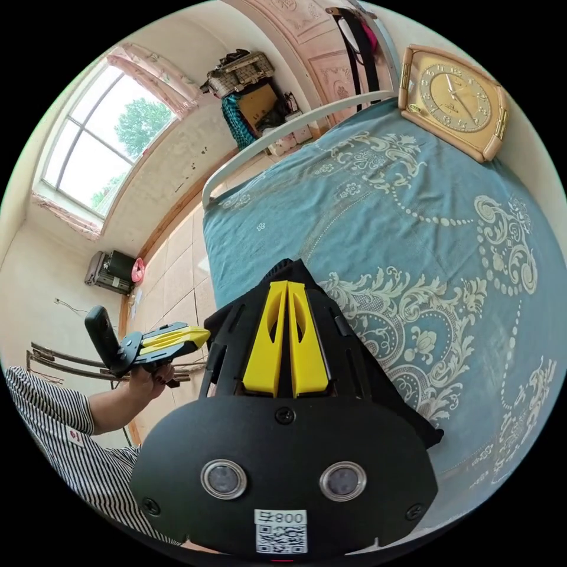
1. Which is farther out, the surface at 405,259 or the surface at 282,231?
the surface at 282,231
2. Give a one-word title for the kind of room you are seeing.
Bedroom
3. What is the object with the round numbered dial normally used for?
Telling the time
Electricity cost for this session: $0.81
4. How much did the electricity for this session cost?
$0.81
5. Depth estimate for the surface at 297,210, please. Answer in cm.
33.5 centimeters
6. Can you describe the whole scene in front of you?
I'm looking into a bedroom through a round fisheye view, with a bed covered in a blue sheet with white floral patterns and a clock lying on it. A black and yellow gripper is over some black fabric on the bed, and a person in a striped top holds a similar gripper on the left. There is a bright window with pink curtains, and some bags and other items sit along the walls.
